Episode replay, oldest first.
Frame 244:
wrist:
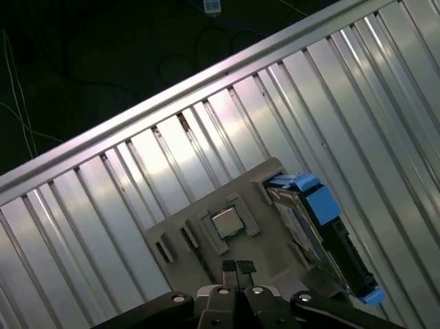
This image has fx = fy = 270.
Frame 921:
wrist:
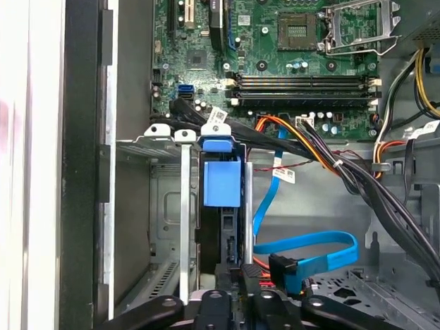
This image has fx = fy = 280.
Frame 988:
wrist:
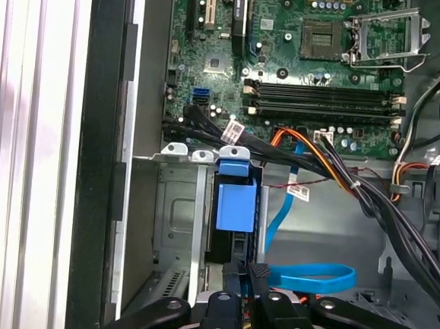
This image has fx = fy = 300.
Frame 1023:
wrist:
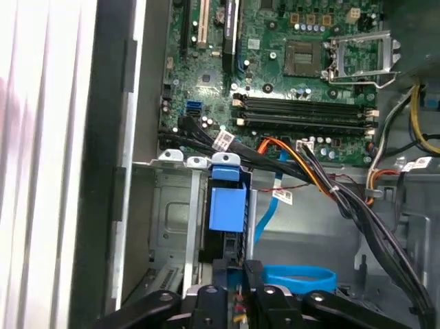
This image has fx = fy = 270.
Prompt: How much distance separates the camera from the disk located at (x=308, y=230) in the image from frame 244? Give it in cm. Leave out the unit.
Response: 24.2

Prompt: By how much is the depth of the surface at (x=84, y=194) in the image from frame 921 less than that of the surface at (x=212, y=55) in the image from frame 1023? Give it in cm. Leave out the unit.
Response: 16.5

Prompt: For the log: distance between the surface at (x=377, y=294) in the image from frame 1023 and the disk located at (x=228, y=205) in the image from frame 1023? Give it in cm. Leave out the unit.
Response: 23.2

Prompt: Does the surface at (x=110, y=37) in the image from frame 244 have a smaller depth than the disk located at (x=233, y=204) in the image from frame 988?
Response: No

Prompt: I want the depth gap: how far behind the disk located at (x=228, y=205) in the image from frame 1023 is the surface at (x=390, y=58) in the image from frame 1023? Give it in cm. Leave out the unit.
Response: 11.7

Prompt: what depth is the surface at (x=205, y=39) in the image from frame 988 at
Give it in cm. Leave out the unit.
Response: 31.3

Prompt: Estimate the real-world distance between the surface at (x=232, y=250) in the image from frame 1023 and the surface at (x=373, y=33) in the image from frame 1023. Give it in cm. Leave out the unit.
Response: 28.5

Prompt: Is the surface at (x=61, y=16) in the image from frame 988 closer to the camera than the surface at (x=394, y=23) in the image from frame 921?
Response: No

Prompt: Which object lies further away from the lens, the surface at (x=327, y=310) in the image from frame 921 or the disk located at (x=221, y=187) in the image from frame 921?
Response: disk located at (x=221, y=187) in the image from frame 921

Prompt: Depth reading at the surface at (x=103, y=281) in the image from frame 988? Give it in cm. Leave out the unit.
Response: 15.7

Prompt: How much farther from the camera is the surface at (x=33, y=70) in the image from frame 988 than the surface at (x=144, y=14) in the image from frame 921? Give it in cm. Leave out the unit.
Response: 6.7

